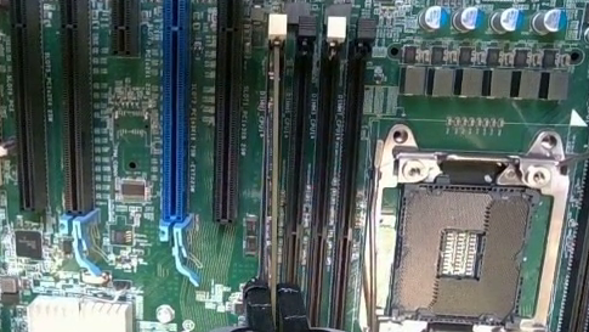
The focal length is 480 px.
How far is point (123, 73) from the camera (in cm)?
19.3
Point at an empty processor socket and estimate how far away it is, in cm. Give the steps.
Position in the image: (462, 248)
Edges: (396, 247), (520, 258)
Size in pixels = √((520 - 396)² + (258 - 247)²) = 124 px
Actual size ≈ 4.9 cm
Distance from the camera = focal length × actual size / size in pixels = 480 × 4.9 / 124 = 19.0 cm
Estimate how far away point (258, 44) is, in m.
0.19
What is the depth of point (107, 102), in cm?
19.5
